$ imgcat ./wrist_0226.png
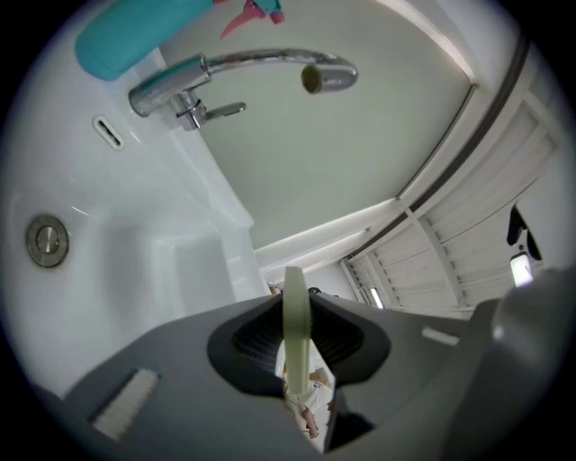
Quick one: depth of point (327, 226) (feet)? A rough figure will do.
5 feet.
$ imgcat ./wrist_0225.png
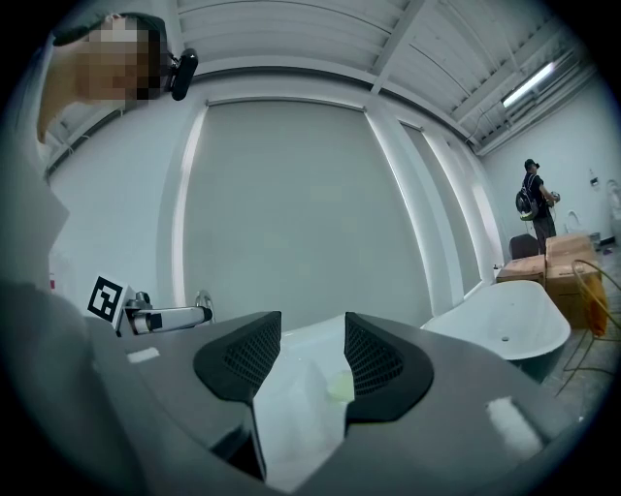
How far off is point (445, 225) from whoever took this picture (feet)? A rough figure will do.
3 feet.
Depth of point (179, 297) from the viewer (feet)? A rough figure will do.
2 feet.
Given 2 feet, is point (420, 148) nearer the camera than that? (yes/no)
No.
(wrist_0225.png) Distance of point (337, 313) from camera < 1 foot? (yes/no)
No.
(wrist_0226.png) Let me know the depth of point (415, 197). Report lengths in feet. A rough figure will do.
4 feet.
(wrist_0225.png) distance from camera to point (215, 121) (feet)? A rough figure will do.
3 feet.
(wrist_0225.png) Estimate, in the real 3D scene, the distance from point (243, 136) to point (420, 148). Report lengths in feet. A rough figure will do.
7 feet.
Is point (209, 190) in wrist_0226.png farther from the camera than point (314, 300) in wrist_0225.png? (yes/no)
No.
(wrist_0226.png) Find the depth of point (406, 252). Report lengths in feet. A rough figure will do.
7 feet.
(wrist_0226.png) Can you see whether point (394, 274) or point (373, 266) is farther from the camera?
Point (373, 266).
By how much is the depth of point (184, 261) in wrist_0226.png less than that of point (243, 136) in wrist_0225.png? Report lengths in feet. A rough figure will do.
2 feet.
